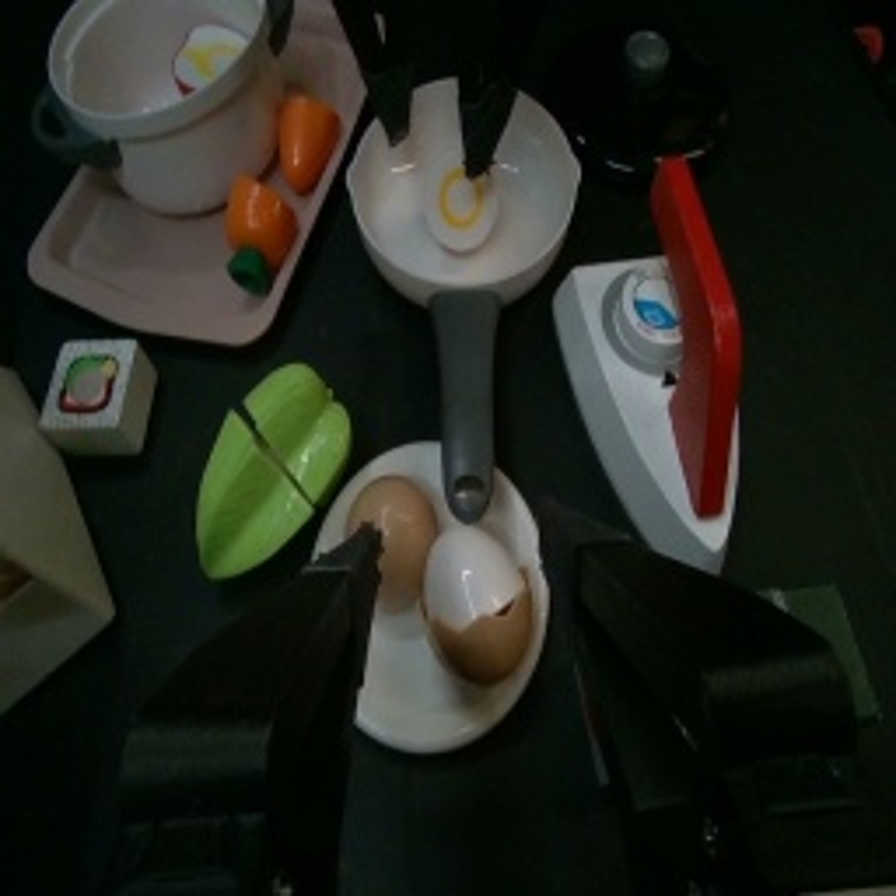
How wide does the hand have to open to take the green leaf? Roughly 5.0cm
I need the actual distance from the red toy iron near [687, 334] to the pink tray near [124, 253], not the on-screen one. Roughly 31.1cm
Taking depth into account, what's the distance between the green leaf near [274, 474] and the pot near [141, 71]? Roughly 24.6cm
